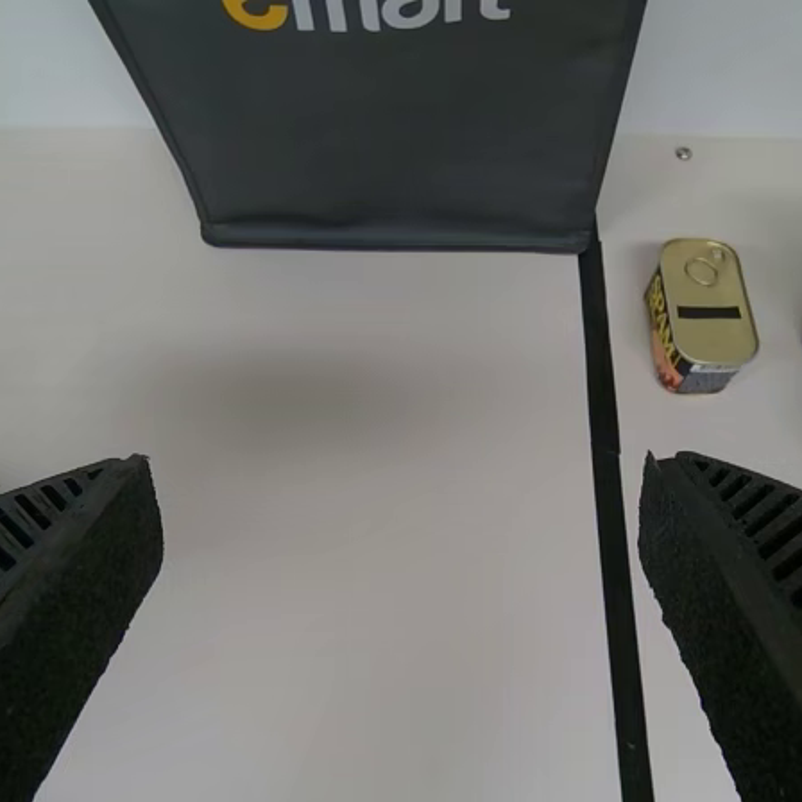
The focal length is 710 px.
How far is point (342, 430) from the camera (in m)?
0.476
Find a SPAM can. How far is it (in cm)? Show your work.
Pixel: (706, 339)
Endpoints: (681, 238), (715, 390)
Size in pixels = sqrt((715 - 681)^2 + (390 - 238)^2) = 156 px
Physical size ≈ 10.9 cm
Depth = focal length * physical size / size in pixels = 710 * 10.9 / 156 = 49.6 cm
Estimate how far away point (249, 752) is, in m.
0.392
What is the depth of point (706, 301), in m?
0.468
